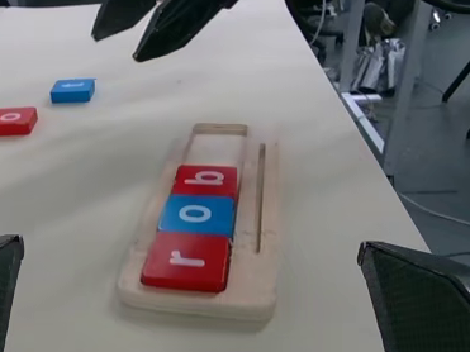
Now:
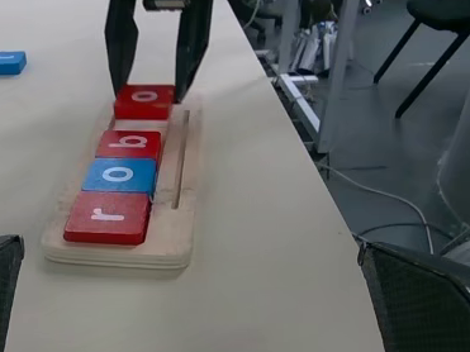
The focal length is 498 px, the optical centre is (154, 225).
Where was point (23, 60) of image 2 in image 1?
[92, 87]
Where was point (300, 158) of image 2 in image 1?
[388, 198]
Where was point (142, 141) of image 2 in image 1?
[218, 177]
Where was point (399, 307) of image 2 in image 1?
on the gripper
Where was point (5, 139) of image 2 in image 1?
[77, 171]
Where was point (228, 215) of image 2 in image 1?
[313, 261]
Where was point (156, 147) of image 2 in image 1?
[233, 184]
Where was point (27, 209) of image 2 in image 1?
[100, 247]
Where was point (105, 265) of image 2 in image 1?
[184, 313]
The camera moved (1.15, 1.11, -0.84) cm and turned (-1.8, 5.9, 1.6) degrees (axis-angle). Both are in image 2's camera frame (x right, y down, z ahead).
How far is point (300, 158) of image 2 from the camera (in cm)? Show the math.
In image 1: (388, 198)
Lens distortion: small
Corrected for the turn = (388, 198) rotated by (1.8, -5.9, -1.6) degrees = (328, 178)
Shift in x = 328 - 300 = 28 px
Pixels from centre = 328 - 154 = 174 px
Depth = (focal length * move right - pixels from centre * move ahead) / shift = (498 * 1.15 - 174 * (-0.84)) / 28 = (572.7 - (-146.16)) / 28 = 718.86 / 28 = 25.7 cm
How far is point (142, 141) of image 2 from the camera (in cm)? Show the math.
In image 1: (218, 177)
Lens distortion: small
Corrected for the turn = (218, 177) rotated by (1.8, -5.9, -1.6) degrees = (165, 161)
Shift in x = 165 - 142 = 23 px
Pixels from centre = 165 - 154 = 11 px
Depth = (focal length * move right - pixels from centre * move ahead) / shift = (498 * 1.15 - 11 * (-0.84)) / 23 = (572.7 - (-9.24)) / 23 = 581.94 / 23 = 25.3 cm
